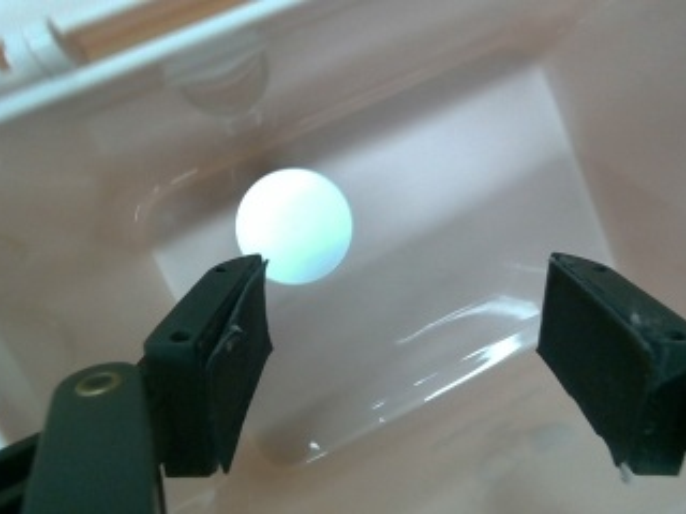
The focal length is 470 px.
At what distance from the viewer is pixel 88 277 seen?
0.484 ft

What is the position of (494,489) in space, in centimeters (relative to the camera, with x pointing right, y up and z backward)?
(5.4, -8.2, -16.2)

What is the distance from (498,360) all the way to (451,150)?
0.108m

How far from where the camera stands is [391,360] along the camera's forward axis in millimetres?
227

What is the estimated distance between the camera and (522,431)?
183 millimetres

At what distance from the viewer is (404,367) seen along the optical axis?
22.8 cm

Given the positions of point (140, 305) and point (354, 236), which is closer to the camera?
point (140, 305)

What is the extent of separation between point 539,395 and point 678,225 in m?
0.093

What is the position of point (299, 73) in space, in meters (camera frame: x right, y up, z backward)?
(-0.019, 0.081, -0.206)

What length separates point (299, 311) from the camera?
8.59 inches

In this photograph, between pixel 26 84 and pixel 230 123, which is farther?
pixel 230 123

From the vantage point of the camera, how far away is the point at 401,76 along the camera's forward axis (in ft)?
0.697

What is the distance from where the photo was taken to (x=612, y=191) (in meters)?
0.217

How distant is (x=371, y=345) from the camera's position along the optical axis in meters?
0.225

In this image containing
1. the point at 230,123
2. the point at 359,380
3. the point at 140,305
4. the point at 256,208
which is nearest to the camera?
the point at 256,208

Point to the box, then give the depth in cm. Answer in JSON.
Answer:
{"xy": [35, 140], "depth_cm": 9.5}

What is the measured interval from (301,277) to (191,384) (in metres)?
0.092

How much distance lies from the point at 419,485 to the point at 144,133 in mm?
175
